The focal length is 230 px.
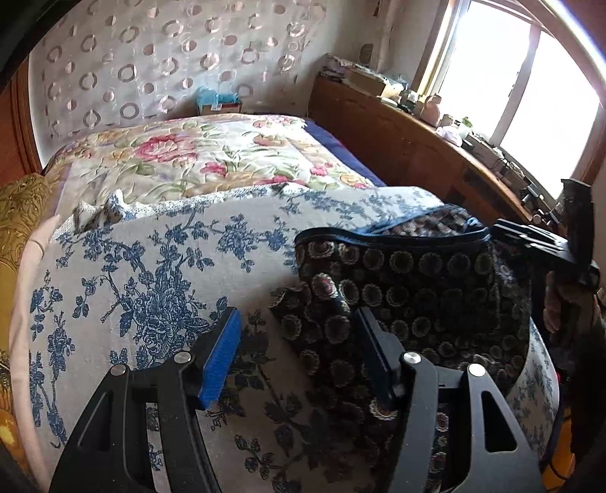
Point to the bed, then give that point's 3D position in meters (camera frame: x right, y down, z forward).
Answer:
(144, 265), at (-0.108, 0.006, 0.143)

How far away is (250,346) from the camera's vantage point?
0.128 meters

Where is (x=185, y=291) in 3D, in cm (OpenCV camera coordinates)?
(-7.2, 2.3, 13.9)

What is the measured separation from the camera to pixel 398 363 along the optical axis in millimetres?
72

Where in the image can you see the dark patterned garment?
(416,288)

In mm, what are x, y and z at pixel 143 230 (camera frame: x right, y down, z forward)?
(-124, -22, 162)

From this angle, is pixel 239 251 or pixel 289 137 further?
pixel 289 137

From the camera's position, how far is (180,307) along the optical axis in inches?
5.17

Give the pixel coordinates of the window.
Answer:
(492,76)

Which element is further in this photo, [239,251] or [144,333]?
[239,251]

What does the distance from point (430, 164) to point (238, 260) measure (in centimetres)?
135.7

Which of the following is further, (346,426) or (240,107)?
(240,107)

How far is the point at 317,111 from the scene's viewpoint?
1673 mm

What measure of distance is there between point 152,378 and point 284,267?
120 millimetres

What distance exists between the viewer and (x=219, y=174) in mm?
647

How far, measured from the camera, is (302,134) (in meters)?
1.017

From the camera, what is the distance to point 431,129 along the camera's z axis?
1.091 metres

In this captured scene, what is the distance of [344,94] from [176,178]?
4.707 feet

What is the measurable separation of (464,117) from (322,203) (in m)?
1.624

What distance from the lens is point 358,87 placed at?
130.3 centimetres
